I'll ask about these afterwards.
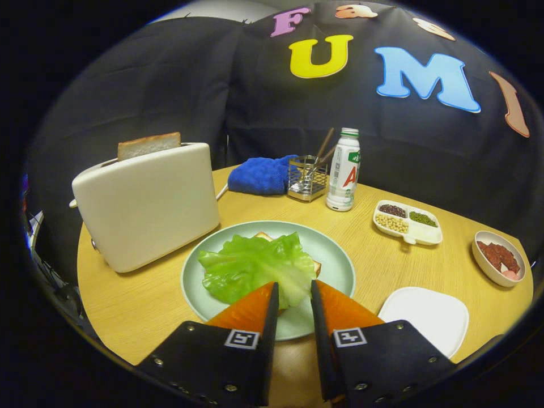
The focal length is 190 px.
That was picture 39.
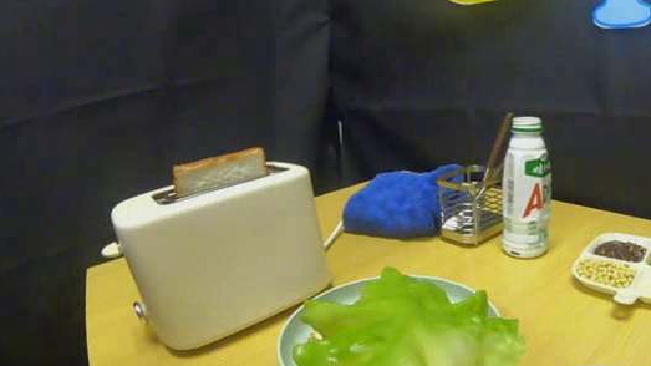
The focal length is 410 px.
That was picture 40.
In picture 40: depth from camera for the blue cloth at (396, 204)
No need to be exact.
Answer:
64 cm
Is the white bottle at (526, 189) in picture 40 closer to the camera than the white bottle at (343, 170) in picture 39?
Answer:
No
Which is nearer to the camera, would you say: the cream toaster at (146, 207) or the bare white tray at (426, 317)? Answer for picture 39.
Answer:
The bare white tray
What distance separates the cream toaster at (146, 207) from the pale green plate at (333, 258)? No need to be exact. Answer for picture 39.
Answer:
27 cm
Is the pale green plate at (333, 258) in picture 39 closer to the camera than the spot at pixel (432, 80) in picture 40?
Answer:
Yes
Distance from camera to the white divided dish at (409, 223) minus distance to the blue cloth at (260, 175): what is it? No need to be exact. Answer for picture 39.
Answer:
-18 cm
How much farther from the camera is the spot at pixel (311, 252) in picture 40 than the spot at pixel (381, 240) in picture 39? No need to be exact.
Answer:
17 cm
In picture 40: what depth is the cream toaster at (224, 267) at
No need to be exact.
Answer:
40 cm
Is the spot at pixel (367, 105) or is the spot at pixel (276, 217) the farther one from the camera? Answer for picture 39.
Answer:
The spot at pixel (367, 105)
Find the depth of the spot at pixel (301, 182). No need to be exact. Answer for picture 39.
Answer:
45 cm
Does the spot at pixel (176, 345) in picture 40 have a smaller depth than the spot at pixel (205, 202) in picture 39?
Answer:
No
